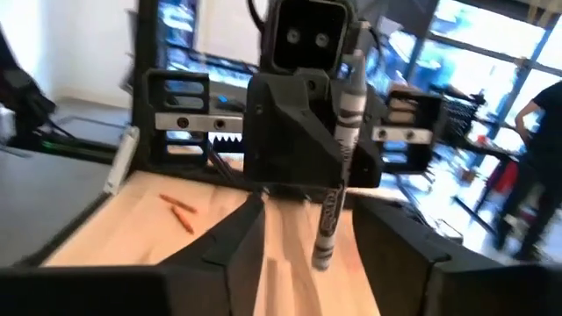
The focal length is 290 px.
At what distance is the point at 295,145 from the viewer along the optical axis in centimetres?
13.8

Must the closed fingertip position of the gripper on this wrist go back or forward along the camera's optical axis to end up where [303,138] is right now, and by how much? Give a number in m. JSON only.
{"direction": "forward", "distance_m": 0.021}

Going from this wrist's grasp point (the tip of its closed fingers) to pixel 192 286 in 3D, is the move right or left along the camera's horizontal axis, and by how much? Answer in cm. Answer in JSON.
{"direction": "left", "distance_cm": 2.4}

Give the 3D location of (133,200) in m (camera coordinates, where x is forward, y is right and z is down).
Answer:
(0.567, -0.307, 0.086)

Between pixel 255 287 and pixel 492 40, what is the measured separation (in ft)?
15.042

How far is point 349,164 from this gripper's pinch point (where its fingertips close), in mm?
22

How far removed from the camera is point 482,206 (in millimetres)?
3187

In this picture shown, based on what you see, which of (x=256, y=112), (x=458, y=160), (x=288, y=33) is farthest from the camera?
(x=458, y=160)

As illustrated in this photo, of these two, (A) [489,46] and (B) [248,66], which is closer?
(B) [248,66]

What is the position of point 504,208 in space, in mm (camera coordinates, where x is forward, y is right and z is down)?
(2757, 2121, 497)

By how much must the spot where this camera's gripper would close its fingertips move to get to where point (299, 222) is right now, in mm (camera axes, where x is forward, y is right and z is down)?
(535, 18, 128)

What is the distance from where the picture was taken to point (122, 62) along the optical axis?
10.470ft

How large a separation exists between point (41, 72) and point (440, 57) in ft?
14.999

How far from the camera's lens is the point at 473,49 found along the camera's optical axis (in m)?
3.574

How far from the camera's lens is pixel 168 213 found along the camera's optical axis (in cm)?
55.6

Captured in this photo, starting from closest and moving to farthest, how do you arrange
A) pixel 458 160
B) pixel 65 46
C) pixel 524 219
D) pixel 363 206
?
pixel 363 206 → pixel 524 219 → pixel 65 46 → pixel 458 160

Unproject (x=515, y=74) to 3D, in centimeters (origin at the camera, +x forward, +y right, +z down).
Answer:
(367.4, 296.5, -108.9)

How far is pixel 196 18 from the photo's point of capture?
2995 mm

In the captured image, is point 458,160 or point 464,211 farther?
point 458,160

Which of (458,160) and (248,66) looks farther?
(458,160)

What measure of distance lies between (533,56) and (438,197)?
225.5 cm

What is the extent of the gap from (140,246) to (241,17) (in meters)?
3.018

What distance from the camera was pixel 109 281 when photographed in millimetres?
34

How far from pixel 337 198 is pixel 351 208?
66.2 centimetres

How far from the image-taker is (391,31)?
131.86 inches

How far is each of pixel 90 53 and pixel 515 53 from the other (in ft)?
16.802

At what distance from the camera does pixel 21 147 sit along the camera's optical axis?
2.094 feet
